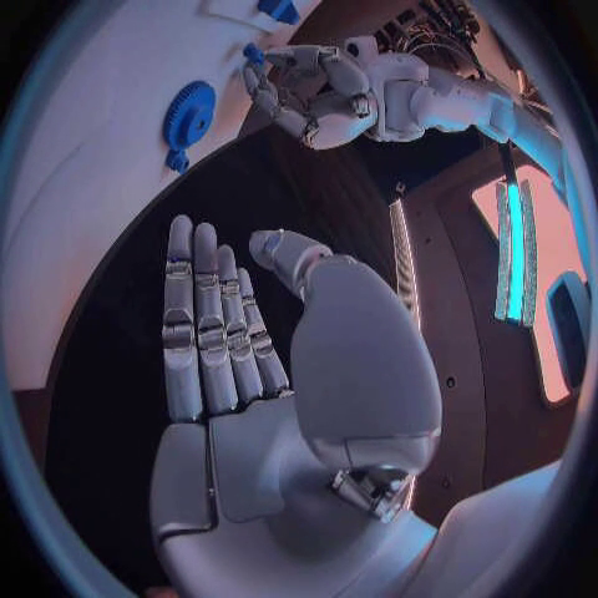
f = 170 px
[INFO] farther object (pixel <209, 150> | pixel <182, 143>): pixel <209, 150>
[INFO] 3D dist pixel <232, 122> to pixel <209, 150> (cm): 5
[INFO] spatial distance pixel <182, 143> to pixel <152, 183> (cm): 5
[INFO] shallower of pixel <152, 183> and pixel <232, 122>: pixel <152, 183>
